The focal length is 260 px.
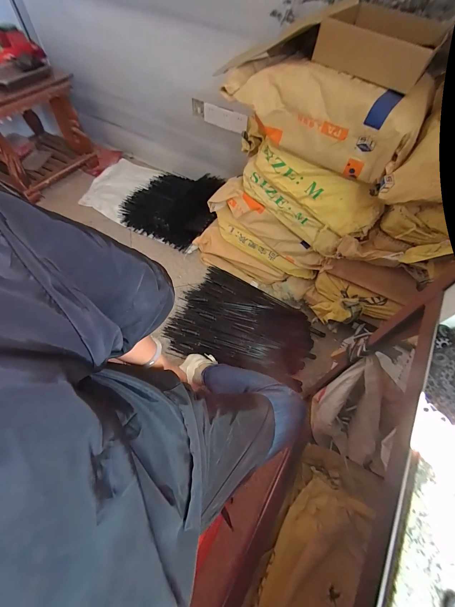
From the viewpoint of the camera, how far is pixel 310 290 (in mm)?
1238

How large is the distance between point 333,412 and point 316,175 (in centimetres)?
72.4

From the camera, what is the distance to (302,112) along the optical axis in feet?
2.362

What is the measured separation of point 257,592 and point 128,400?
77.9cm

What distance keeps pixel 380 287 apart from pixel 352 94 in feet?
2.132

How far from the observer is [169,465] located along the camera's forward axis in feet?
1.072

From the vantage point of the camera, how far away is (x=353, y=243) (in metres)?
0.834

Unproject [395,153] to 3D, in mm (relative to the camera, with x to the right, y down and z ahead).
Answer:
(405, -362, 635)

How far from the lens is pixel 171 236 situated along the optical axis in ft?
5.060

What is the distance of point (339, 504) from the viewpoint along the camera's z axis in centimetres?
76.1

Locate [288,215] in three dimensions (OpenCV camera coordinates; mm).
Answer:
(233, -336, 1003)

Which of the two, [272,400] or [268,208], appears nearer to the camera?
[272,400]

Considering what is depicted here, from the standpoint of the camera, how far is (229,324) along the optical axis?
46.02 inches

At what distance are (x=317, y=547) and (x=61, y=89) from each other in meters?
2.432

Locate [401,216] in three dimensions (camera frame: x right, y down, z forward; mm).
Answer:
(494, -247, 744)

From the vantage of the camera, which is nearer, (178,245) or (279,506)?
(279,506)

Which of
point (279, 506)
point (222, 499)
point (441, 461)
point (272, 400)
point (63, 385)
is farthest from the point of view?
point (279, 506)

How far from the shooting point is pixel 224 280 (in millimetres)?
1374

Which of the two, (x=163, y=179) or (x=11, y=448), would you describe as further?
(x=163, y=179)

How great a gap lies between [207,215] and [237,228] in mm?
351

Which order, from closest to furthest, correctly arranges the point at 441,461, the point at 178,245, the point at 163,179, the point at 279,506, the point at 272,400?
1. the point at 441,461
2. the point at 272,400
3. the point at 279,506
4. the point at 178,245
5. the point at 163,179

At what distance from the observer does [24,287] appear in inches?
5.70

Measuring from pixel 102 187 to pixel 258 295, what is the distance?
5.090ft
